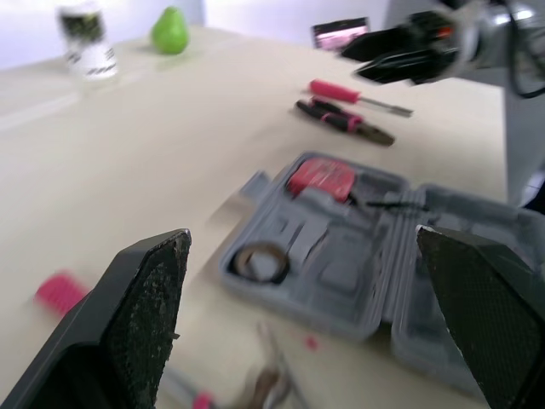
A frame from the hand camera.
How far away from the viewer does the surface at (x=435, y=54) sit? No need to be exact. Around 32 cm.
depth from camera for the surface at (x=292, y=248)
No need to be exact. Around 27 cm.
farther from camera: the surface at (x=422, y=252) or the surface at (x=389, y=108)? The surface at (x=389, y=108).
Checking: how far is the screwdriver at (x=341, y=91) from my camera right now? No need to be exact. Around 56 cm.
